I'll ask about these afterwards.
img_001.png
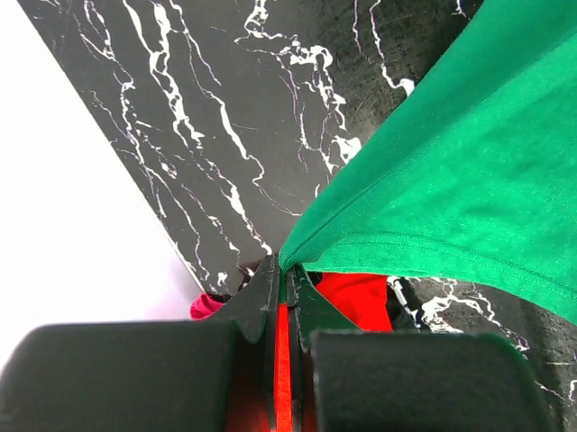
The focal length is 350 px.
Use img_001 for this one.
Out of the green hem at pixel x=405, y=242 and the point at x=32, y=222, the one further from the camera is the point at x=32, y=222.
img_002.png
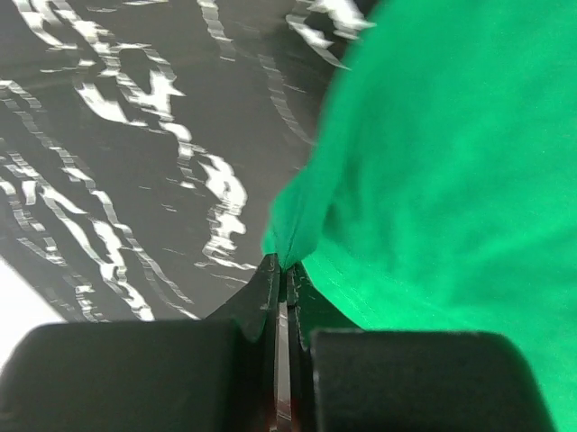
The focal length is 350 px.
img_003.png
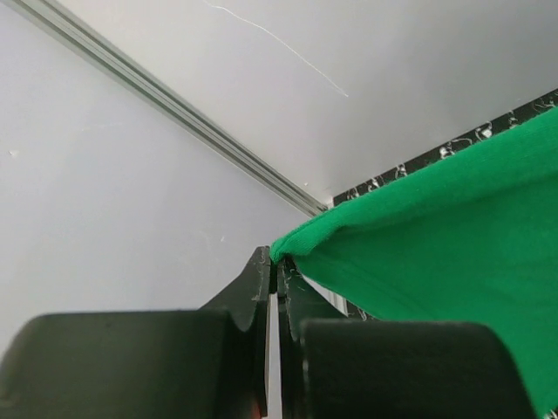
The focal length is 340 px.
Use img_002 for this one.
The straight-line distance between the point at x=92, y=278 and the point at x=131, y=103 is 15.4 centimeters.
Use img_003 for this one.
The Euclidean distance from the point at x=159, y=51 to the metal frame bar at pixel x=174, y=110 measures 9.5 centimeters.
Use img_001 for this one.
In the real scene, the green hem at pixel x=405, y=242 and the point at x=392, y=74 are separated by 11.5 centimeters, point to point.
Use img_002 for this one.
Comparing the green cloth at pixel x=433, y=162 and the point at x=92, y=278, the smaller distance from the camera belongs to the green cloth at pixel x=433, y=162.
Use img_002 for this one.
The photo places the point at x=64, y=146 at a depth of 20.3 centimeters.
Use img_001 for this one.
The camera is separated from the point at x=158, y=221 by 39.0 centimeters.
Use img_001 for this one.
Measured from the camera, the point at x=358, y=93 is 24.3 centimeters away.
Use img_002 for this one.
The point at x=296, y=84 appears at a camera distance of 13.9 centimeters.
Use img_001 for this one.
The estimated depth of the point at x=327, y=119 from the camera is 26.0 centimeters.
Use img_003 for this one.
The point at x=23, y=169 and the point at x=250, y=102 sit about 35.8 centimeters from each other.
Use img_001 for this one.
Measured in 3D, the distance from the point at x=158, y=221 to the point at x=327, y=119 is 23.0 centimeters.
